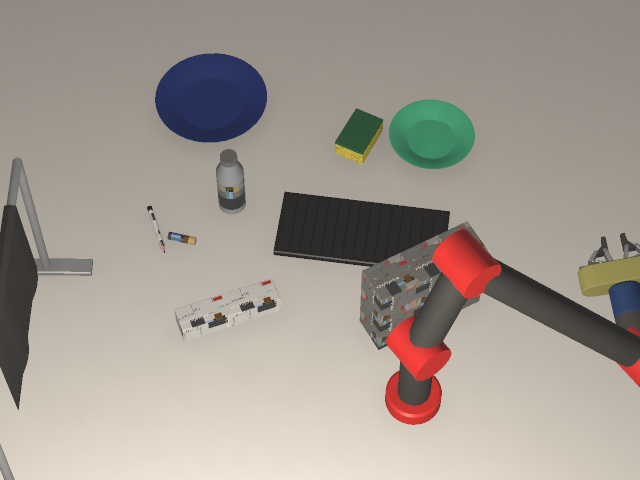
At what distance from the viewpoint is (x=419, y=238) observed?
2805 mm

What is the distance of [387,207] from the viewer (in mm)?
2840

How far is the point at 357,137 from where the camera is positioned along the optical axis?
289.7cm

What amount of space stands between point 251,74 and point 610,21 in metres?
0.713

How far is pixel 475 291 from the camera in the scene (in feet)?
7.750

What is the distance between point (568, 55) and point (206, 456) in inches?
42.19

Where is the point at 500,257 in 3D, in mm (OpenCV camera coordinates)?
(320, 31, 2804)

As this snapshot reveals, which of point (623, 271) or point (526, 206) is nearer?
point (623, 271)

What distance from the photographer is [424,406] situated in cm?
260.9

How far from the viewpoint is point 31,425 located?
262.8 cm

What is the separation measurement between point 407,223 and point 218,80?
1.579 ft

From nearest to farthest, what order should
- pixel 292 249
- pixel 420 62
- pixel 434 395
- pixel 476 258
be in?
pixel 476 258
pixel 434 395
pixel 292 249
pixel 420 62

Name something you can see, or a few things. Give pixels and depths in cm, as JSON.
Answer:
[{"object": "plate", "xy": [431, 134], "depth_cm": 294.2}]

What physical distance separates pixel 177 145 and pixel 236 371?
1.594ft

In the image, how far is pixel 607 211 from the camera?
285.6 centimetres

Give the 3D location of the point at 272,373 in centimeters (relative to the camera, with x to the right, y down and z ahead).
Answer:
(-8.0, 22.6, 268.0)

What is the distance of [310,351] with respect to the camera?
2.703 meters

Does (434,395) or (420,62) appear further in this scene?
(420,62)
